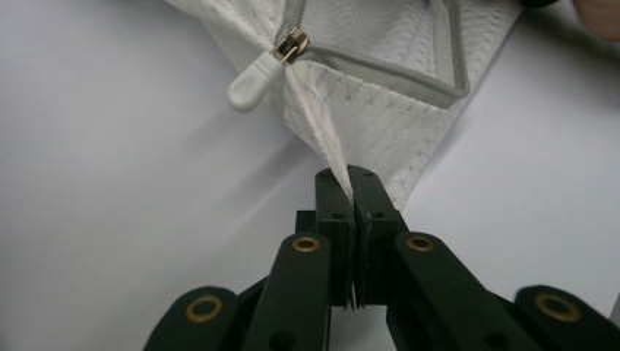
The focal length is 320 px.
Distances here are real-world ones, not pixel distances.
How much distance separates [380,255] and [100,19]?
19.0 cm

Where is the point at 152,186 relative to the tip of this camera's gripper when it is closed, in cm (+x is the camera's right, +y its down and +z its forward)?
(-7.5, -0.3, 1.7)

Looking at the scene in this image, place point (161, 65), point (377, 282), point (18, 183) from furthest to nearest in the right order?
point (161, 65) → point (18, 183) → point (377, 282)

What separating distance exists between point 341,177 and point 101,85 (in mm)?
130

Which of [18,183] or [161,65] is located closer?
[18,183]

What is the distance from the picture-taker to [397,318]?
73mm

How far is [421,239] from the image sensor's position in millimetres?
73

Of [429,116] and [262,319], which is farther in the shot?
[429,116]

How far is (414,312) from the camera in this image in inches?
2.69

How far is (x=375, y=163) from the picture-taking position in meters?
0.148

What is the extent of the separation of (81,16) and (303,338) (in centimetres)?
20.4

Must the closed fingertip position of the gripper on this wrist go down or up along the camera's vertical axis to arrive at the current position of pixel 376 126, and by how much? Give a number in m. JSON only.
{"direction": "up", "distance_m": 0.030}

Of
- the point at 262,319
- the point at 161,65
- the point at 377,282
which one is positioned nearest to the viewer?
the point at 262,319

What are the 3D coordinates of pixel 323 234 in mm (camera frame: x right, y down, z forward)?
(3, 15, 79)

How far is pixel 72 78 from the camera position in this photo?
0.500 ft

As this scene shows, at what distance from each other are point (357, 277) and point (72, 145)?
5.21 inches

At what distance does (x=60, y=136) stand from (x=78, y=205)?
0.118 ft

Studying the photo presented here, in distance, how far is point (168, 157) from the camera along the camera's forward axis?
0.450 feet

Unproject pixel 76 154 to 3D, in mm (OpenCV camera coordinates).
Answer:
(-99, -9, 134)

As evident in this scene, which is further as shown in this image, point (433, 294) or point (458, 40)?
point (458, 40)

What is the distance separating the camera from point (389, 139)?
5.87 inches

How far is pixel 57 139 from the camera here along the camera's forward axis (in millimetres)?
136

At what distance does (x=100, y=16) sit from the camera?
0.170 meters

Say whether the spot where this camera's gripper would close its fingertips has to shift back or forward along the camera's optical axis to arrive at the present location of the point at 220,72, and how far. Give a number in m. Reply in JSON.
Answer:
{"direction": "forward", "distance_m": 0.047}

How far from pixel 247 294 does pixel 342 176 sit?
0.150 ft

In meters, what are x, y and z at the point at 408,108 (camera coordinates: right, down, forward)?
(0.047, -0.032, 0.151)

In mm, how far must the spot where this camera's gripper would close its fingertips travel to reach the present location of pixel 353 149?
39
